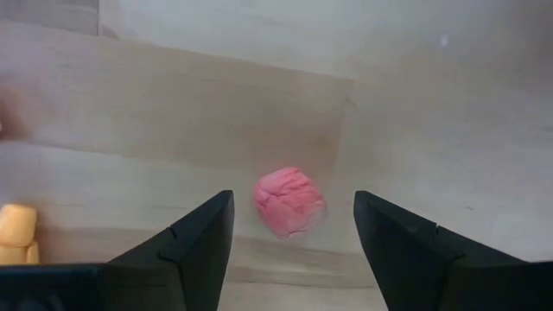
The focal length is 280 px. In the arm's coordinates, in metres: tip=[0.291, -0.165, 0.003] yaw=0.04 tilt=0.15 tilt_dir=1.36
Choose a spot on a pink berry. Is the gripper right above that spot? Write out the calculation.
Pink berry: pixel (289, 201)
Spot straight below the gripper: (302, 203)
Gap right in the image ≈ -0.006 m
Gap up in the image ≈ 0.005 m
Image right, in the arm's axes = (cos(yaw), sin(yaw)) = (cos(0.04), sin(0.04)) = (0.999, 0.040)
Image up, in the arm's axes = (-sin(yaw), cos(yaw)) = (-0.040, 0.999)
Move = gap right · image right + gap up · image up = -0.006 · (0.999, 0.040) + 0.005 · (-0.040, 0.999) = (-0.006, 0.005) m
Target = tip + move = (0.291, -0.165) + (-0.006, 0.005) = (0.285, -0.160) m
Length of the move = √((-0.006)² + 0.005²) = 0.008 m
Lined up (within 0.02 m)? 0.008 < 0.02, so yes
